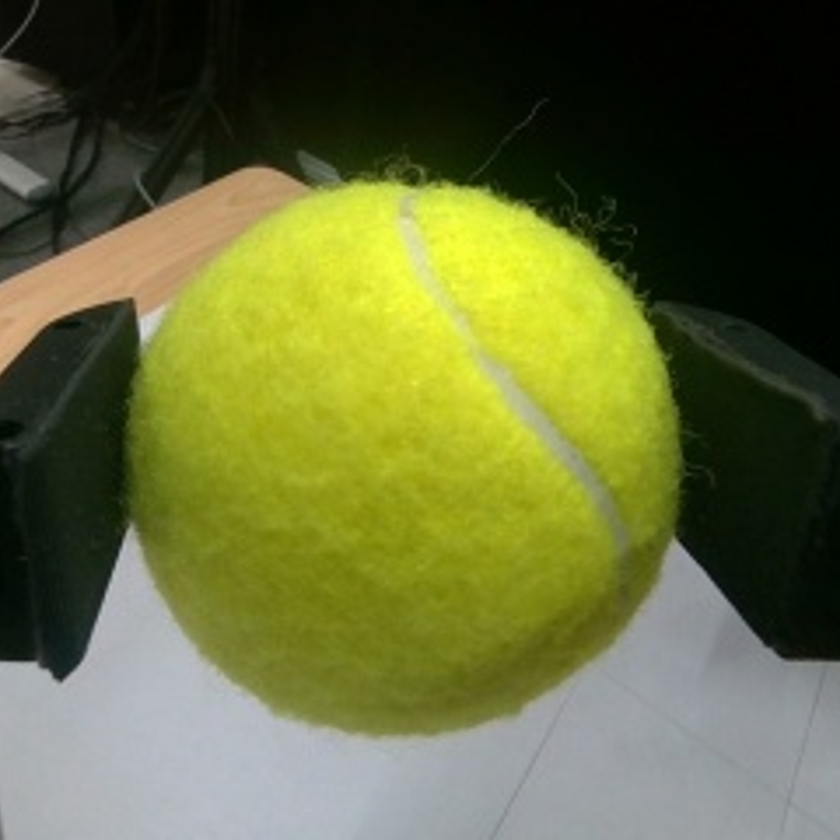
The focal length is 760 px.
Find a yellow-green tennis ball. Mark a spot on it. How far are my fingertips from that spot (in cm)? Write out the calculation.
Where the fingertips would meet: at (375, 387), depth ~ 10.8 cm
Yellow-green tennis ball: at (407, 463), depth ~ 7.7 cm
Forward = object depth - fingertip depth = 7.7 - 10.8 = -3.1 cm
Right of the fingertips ~ 0.2 cm
Down from the fingertips ~ 0.9 cm
Total distance = sqrt(forward**2 + right**2 + down**2) = sqrt((-3.1)**2 + 0.2**2 + 0.9**2) = 3.2 cm
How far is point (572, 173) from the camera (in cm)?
113.9
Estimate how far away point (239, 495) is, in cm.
8.3
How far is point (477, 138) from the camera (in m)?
1.258
